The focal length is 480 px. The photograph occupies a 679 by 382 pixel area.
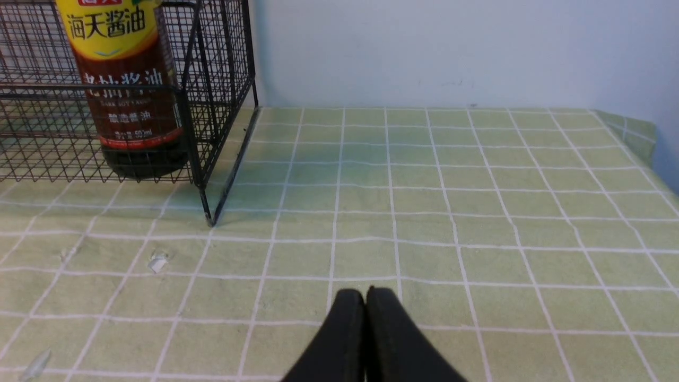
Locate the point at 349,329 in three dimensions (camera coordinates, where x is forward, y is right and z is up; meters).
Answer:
(0.093, 0.000, -0.025)

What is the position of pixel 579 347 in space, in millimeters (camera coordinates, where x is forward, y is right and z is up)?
(301, 143, -92)

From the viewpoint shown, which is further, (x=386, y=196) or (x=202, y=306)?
(x=386, y=196)

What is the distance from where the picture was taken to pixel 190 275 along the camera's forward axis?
0.35 m

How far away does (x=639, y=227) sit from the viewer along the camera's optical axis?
40.0cm

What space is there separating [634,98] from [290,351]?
51.5 centimetres

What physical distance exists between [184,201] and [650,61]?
1.725ft

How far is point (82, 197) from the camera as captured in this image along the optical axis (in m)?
0.42

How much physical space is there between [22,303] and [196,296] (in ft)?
0.38

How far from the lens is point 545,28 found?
1.730 feet

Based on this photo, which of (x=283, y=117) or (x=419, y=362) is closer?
(x=419, y=362)

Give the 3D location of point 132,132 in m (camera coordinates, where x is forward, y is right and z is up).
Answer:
(0.364, -0.164, 0.051)

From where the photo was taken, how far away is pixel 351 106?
1.916 feet

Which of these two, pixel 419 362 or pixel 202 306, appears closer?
pixel 419 362

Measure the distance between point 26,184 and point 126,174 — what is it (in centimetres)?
12.3

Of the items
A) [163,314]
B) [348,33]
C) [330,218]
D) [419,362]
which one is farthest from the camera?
[348,33]

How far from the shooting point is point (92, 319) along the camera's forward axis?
0.31 m

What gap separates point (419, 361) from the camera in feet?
0.27

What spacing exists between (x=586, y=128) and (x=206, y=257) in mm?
437

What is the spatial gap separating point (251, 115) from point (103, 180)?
181mm

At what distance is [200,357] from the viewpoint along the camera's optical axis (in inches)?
11.46

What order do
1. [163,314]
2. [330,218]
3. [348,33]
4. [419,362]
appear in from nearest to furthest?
[419,362] < [163,314] < [330,218] < [348,33]

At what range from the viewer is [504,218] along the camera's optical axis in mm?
408
